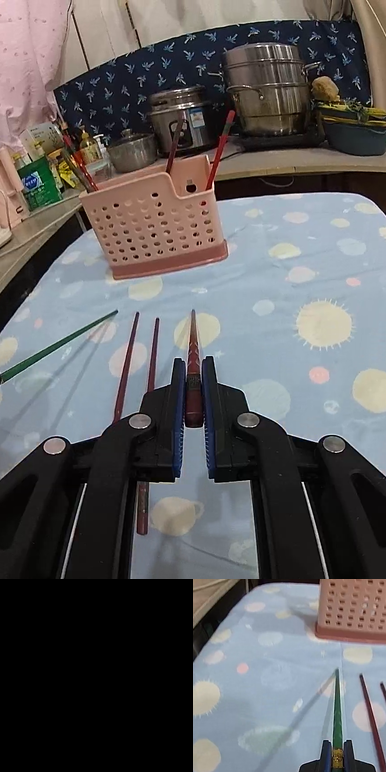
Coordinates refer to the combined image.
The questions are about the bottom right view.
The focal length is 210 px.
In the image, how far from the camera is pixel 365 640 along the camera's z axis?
1.159 feet

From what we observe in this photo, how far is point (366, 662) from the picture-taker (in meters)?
0.317

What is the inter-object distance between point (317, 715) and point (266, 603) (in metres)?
0.315

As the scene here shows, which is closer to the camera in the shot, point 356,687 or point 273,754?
point 273,754

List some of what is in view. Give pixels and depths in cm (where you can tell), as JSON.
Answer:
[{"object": "blue tablecloth", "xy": [229, 743], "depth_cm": 23.8}, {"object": "green chopstick", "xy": [337, 716]}]

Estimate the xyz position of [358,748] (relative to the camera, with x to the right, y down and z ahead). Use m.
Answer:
(0.079, 0.086, 0.222)

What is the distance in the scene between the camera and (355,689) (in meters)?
0.282

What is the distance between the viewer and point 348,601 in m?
0.308

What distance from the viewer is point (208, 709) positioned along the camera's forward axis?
0.274 meters

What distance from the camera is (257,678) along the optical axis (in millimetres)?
307

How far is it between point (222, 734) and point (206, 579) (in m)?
0.407

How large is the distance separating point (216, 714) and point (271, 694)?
3.25 inches

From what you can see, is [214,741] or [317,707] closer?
[214,741]

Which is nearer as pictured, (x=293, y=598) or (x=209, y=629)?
(x=293, y=598)

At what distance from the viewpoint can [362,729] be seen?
0.238 metres

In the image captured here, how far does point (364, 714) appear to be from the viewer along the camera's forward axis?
25.3 centimetres

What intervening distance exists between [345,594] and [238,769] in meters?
0.288

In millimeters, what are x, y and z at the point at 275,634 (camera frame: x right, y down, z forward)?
(-28, -75, 378)
